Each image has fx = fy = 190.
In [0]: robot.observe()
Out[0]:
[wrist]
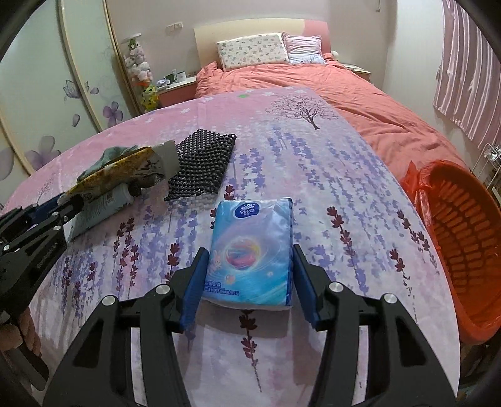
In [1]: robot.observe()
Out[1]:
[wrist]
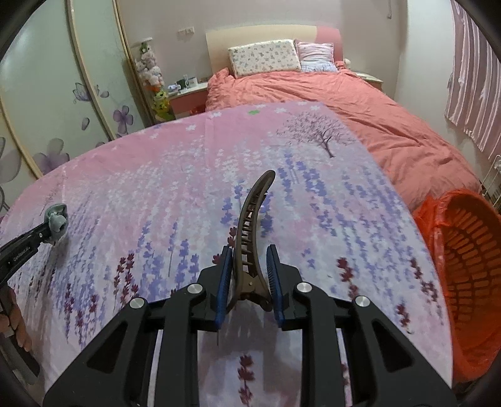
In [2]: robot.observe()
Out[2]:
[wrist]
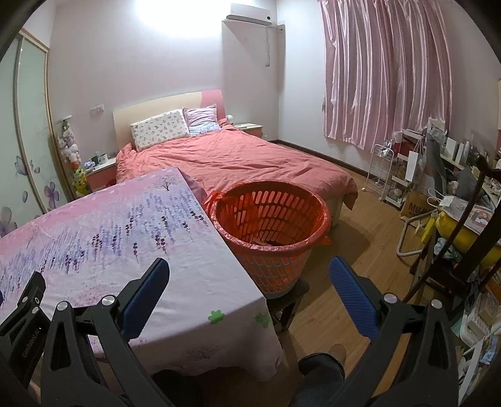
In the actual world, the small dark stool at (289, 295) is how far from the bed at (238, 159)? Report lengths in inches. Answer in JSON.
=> {"estimate_in": 44}
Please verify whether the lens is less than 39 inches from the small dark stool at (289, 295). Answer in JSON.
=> {"estimate": true}
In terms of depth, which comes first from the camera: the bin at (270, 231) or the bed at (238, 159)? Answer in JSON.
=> {"estimate": "bin"}
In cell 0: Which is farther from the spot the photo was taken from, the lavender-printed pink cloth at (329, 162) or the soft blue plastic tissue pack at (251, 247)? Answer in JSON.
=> {"estimate": "lavender-printed pink cloth"}
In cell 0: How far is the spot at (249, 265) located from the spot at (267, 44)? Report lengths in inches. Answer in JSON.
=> {"estimate_in": 82}
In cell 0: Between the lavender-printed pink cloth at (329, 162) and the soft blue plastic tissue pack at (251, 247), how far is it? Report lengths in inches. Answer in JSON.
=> {"estimate_in": 5}
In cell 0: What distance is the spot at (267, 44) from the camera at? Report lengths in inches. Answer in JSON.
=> {"estimate_in": 56}
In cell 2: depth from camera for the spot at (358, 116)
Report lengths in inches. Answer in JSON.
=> {"estimate_in": 76}
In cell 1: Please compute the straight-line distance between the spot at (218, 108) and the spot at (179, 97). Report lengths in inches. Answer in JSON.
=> {"estimate_in": 34}
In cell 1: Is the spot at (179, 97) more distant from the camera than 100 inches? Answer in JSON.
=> {"estimate": false}
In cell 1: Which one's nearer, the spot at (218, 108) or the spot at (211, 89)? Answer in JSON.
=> {"estimate": "spot at (218, 108)"}
